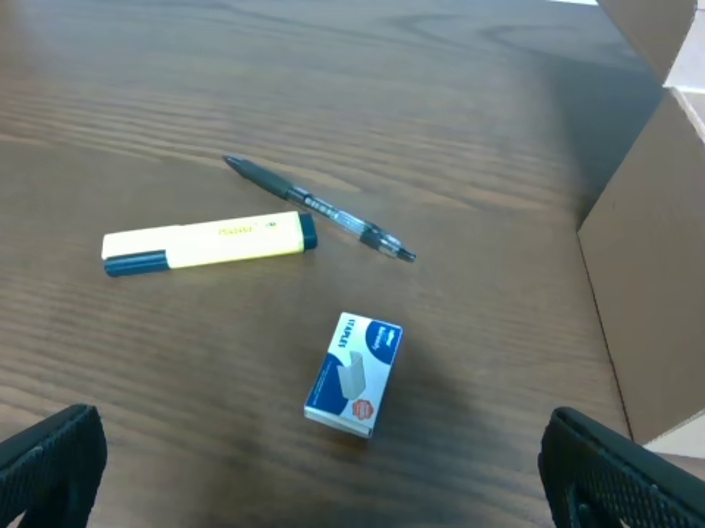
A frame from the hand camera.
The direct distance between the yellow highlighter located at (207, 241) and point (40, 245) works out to 4.0 inches.
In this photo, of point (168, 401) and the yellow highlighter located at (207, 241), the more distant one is the yellow highlighter located at (207, 241).
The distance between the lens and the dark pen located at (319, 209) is 11.5 inches.
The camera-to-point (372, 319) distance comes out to 9.9 inches.
